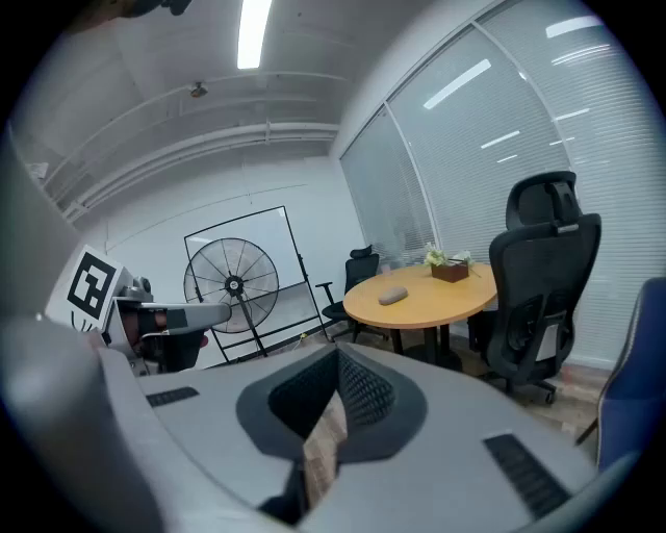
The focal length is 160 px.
3D distance between the case seen at column 392, row 297 and the point at column 316, row 141 - 2.71 metres
lens-to-case seen at column 392, row 297 distance - 0.74 metres
distance camera to the point at column 340, row 203 - 2.22 metres
sensor-to-point at column 339, row 323 distance - 2.18 metres
the point at column 423, row 193 vs the point at column 297, row 314 farther - the point at column 297, row 314
the point at column 289, row 143 depth from viewpoint - 2.03 metres
